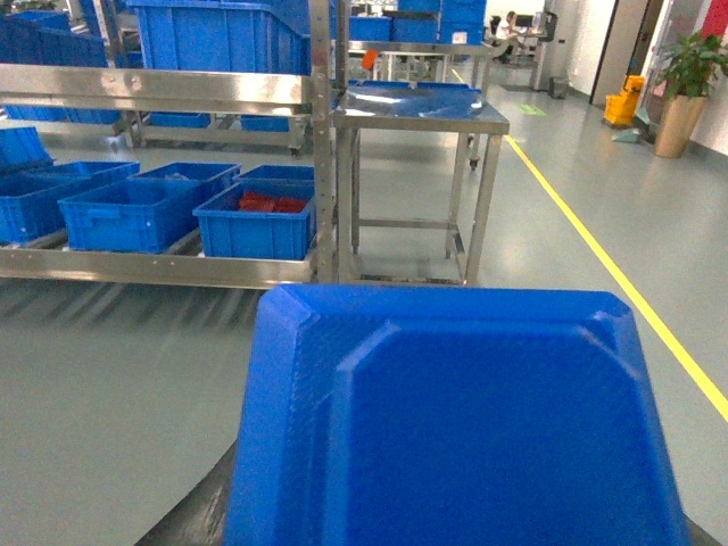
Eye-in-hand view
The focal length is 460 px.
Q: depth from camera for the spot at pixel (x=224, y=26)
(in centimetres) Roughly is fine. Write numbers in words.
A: One hundred fourteen centimetres
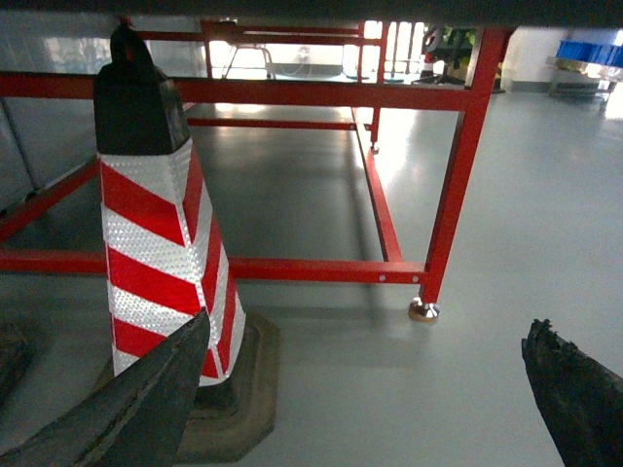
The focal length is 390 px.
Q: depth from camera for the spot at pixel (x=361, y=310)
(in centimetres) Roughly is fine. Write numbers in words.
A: One hundred two centimetres
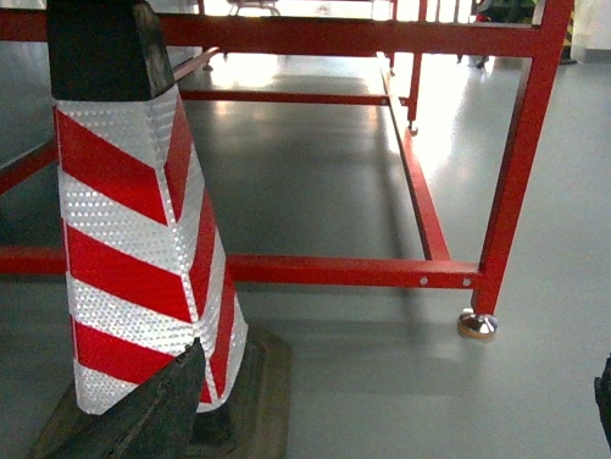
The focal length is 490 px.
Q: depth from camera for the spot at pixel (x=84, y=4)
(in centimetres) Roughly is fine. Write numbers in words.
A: Forty-nine centimetres
